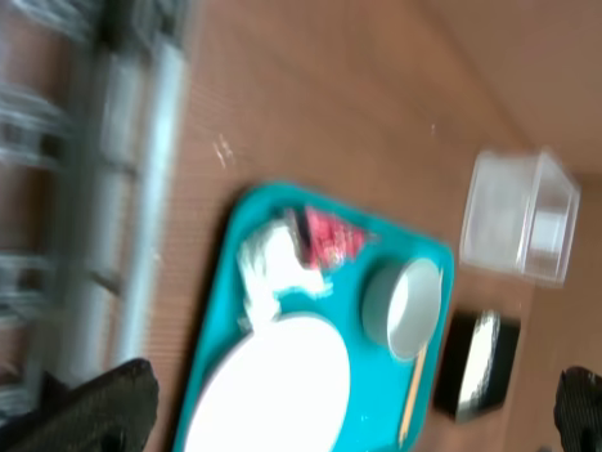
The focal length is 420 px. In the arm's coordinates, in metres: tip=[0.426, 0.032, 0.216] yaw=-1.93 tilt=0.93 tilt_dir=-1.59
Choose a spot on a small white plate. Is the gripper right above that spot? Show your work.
Small white plate: at (272, 406)
Where the gripper would land: (49, 245)
Offset right in the picture ~ 0.157 m
Offset up in the picture ~ -0.180 m
Picture right, in the arm's axes = (cos(yaw), sin(yaw)) = (cos(-1.93), sin(-1.93)) = (-0.352, -0.936)
Picture up, in the arm's axes = (-sin(yaw), cos(yaw)) = (0.936, -0.352)
Move = offset right * picture right + offset up * picture up = 0.157 * (-0.352, -0.936) + (-0.180) * (0.936, -0.352) = (-0.224, -0.084) m
Goal = tip + move = (0.426, 0.032) + (-0.224, -0.084) = (0.202, -0.052) m
Distance to move = sqrt((-0.224)**2 + (-0.084)**2) = 0.239 m
Lined up (within 0.02 m)? 0.239 >= 0.02, so no
